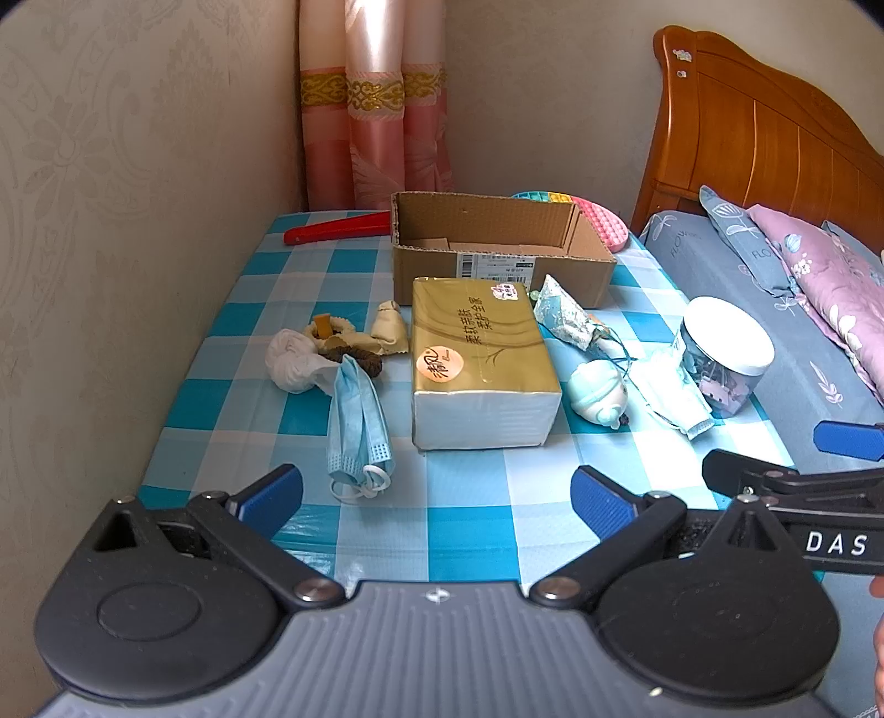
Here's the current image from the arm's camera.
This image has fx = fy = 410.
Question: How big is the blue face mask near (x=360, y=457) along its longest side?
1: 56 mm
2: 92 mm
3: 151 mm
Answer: 2

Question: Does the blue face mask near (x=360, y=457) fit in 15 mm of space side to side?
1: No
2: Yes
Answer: 1

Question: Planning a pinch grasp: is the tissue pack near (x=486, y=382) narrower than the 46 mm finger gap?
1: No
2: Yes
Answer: 1

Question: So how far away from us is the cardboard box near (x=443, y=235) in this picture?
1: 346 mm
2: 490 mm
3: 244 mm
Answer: 2

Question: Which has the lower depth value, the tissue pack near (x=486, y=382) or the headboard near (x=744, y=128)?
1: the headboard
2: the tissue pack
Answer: 2

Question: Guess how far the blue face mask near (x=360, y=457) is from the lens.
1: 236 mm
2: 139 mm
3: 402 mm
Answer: 1

